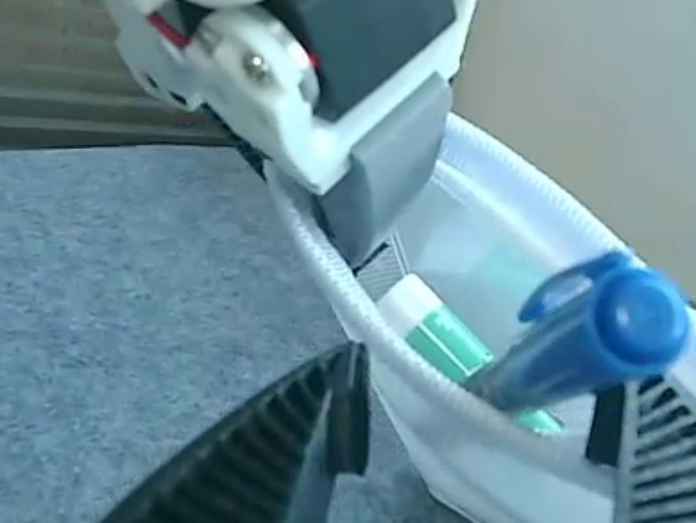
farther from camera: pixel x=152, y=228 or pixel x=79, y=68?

pixel x=79, y=68

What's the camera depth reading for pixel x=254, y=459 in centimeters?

10.3 centimeters

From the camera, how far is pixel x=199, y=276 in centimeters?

46.2 centimeters

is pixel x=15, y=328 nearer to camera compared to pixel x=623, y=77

yes

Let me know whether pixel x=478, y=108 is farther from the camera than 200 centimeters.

no

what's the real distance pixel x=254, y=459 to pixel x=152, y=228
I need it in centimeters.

42.1 centimeters

